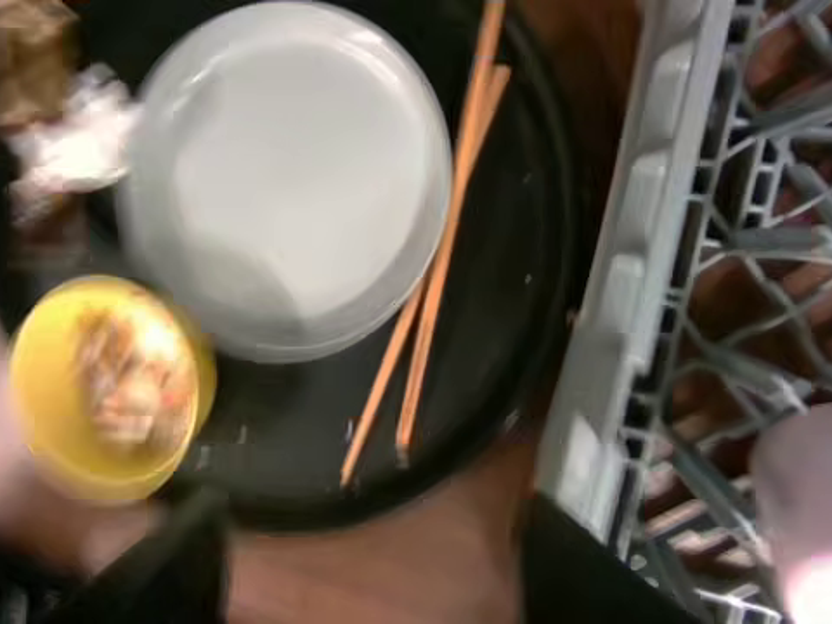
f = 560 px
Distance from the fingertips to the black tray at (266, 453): 26.5 cm.
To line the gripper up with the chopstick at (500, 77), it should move 6.8 cm right and 6.1 cm up.
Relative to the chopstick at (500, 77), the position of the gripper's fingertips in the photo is lower.
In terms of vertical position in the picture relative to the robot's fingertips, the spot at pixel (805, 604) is further down.
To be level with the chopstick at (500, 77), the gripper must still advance 23.7 cm.
